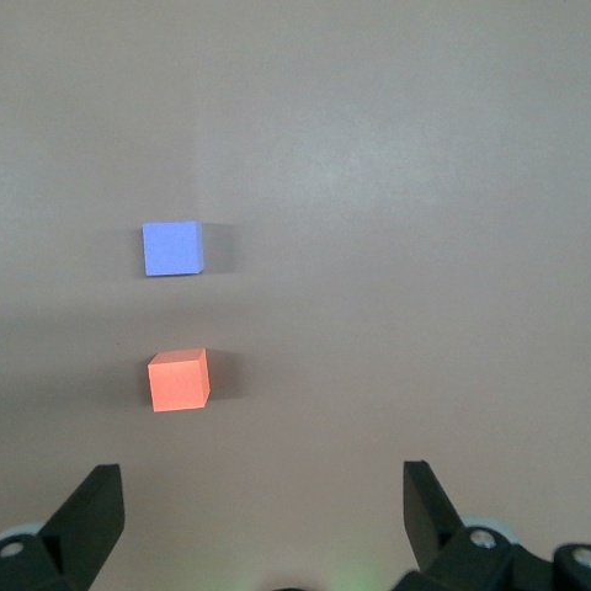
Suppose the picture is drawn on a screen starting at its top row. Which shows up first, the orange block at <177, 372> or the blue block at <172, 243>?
the blue block
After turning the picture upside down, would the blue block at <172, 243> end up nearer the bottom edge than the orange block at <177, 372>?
yes
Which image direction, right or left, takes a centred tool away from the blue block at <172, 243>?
right
